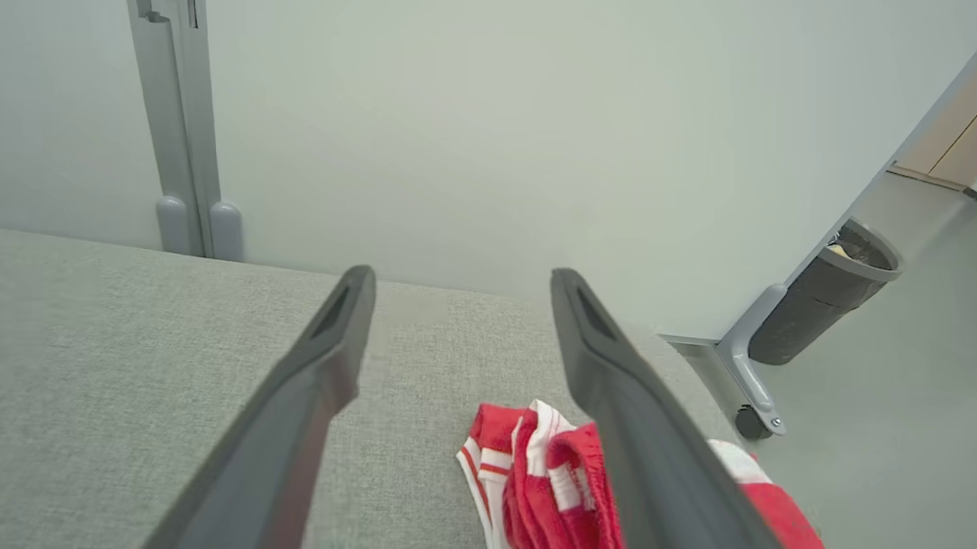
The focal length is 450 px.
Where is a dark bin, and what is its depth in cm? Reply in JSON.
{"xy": [840, 282], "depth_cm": 82.7}
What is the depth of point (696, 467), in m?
0.061
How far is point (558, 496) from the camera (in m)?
0.219
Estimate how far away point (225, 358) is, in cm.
28.1
